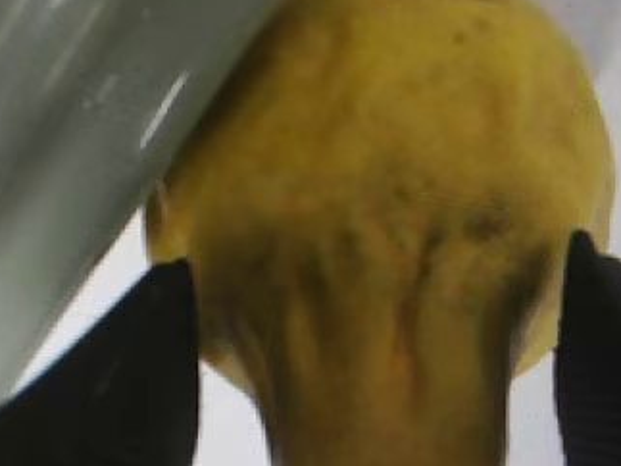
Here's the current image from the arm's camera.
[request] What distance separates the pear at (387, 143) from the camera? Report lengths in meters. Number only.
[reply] 0.118
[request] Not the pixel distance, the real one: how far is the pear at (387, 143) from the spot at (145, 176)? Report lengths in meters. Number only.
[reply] 0.030
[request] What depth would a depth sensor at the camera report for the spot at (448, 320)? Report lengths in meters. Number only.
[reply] 0.111
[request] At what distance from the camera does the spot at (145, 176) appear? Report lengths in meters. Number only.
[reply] 0.119
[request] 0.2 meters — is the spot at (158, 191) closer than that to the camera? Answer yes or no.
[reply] yes
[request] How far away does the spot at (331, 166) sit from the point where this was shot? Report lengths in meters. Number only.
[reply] 0.117
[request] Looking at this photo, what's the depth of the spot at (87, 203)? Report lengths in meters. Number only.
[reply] 0.119
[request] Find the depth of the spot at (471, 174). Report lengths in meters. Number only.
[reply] 0.118
